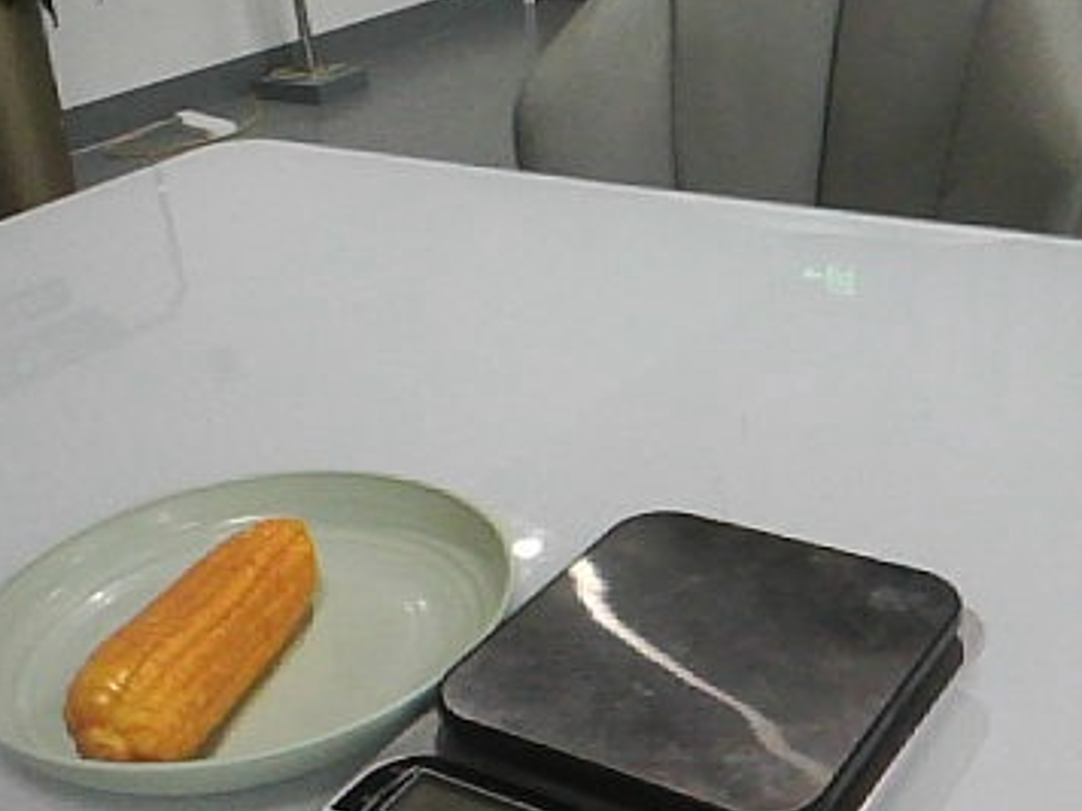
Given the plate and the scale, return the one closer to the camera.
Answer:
the scale
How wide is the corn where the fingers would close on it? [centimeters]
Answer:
4.3 centimetres
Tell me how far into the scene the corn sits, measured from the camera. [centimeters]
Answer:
48.0 centimetres
